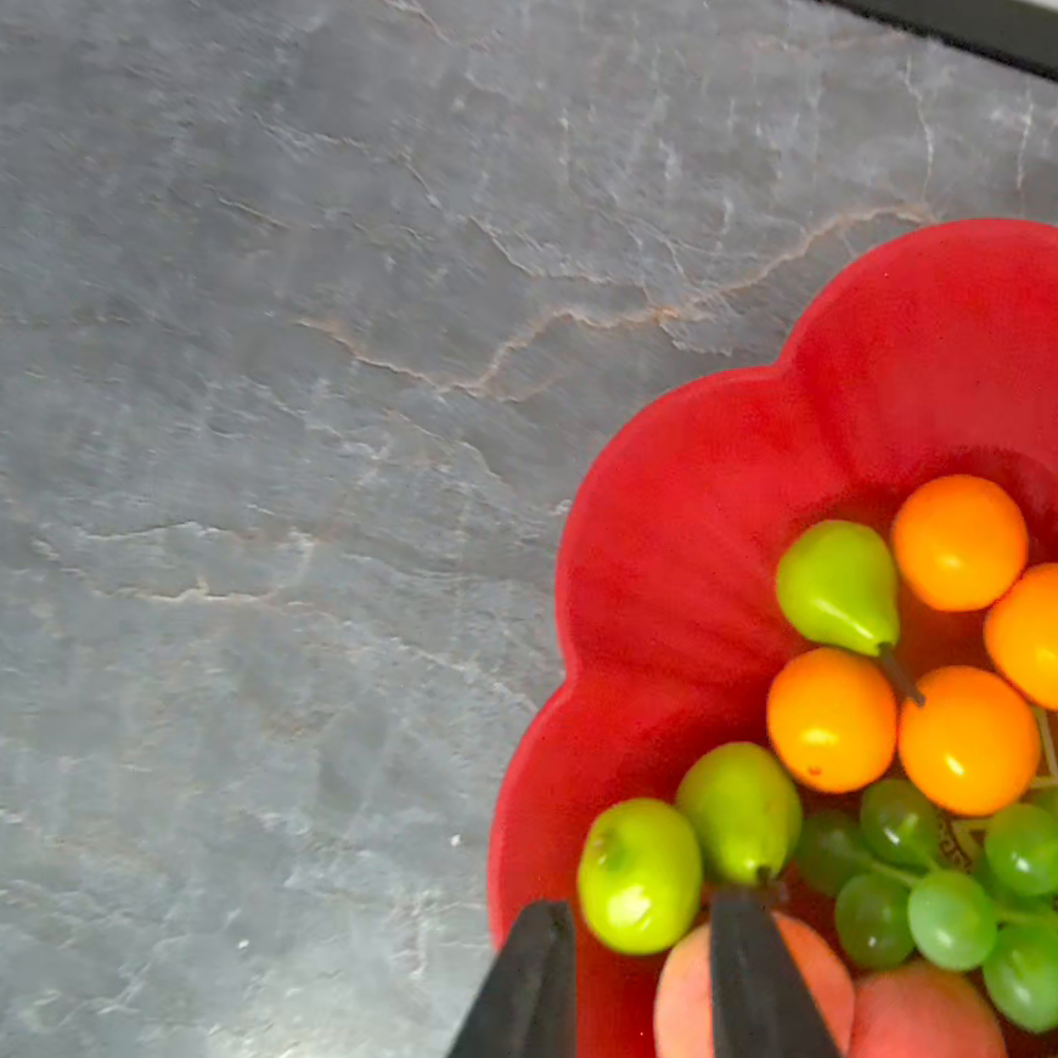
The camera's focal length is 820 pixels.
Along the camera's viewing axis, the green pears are 192 millimeters out.
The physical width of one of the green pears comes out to 26 millimeters.
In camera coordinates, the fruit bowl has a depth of 207 millimeters.
